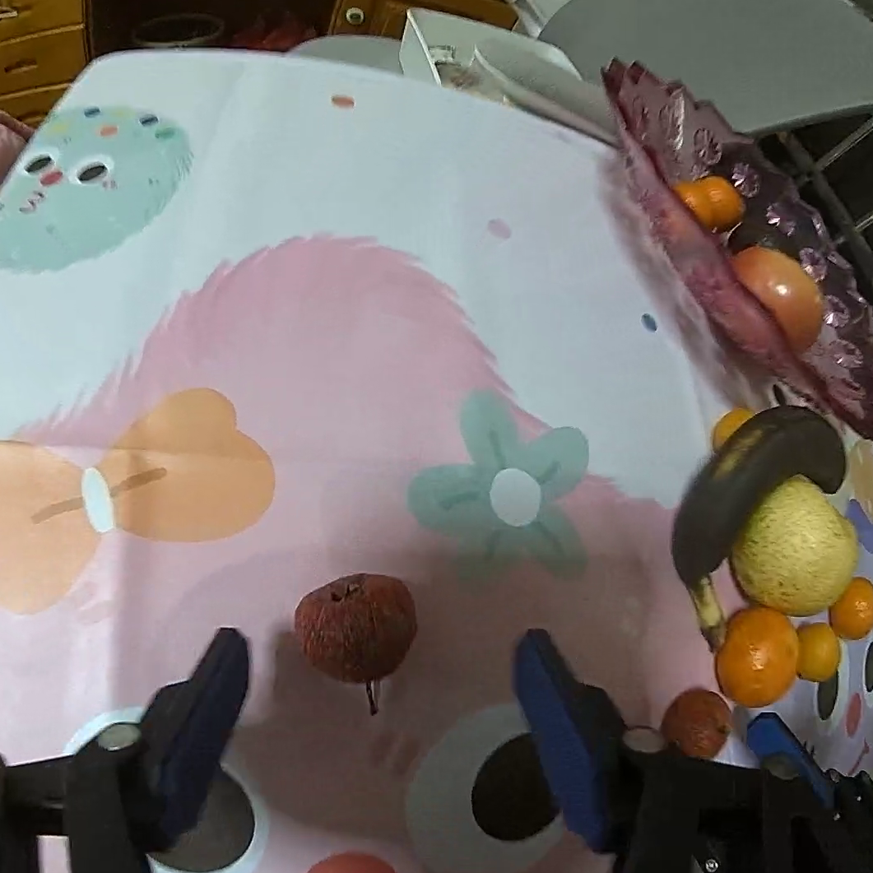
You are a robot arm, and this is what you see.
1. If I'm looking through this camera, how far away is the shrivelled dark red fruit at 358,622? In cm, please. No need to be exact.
13
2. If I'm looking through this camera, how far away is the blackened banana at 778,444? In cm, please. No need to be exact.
16
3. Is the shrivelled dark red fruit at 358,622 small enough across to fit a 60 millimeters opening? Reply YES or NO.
YES
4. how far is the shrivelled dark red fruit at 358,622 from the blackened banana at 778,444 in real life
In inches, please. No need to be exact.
7
